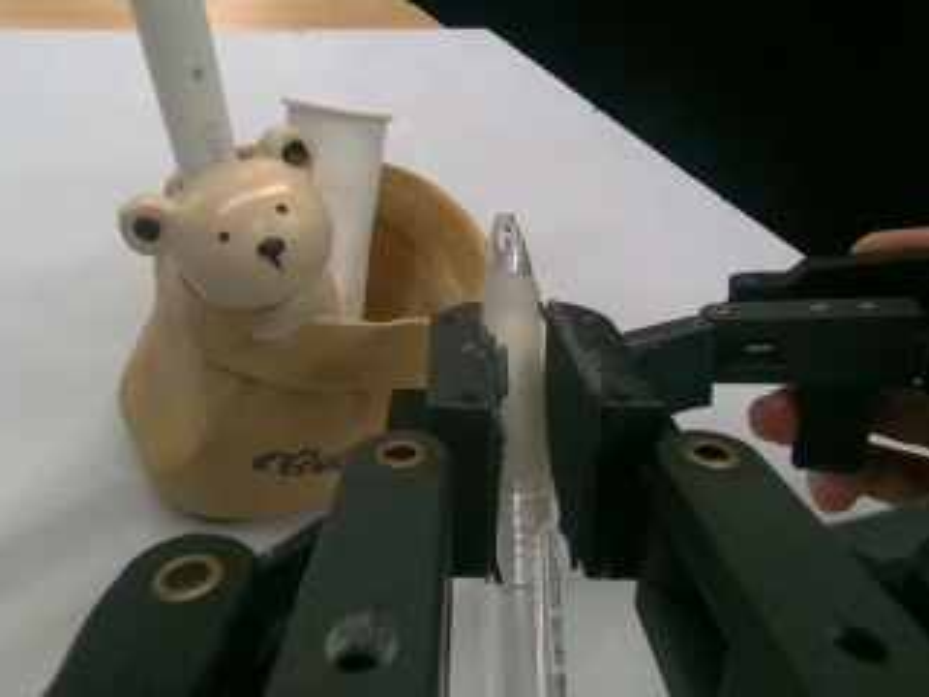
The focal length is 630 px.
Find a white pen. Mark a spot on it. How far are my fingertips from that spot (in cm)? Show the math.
Where the fingertips would meet: pixel (506, 359), depth: about 11.2 cm
White pen: pixel (178, 76), depth: about 11.5 cm
Ahead = object depth - fingertip depth = 11.5 - 11.2 = 0.3 cm
Right of the fingertips: about -6.0 cm
Down from the fingertips: about -5.2 cm
Total distance = sqrt(ahead^2 + right^2 + down^2) = sqrt(0.3^2 + (-6.0)^2 + (-5.2)^2) = 7.9 cm
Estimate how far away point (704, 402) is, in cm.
16.5
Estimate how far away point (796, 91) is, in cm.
94.0
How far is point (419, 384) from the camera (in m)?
0.15
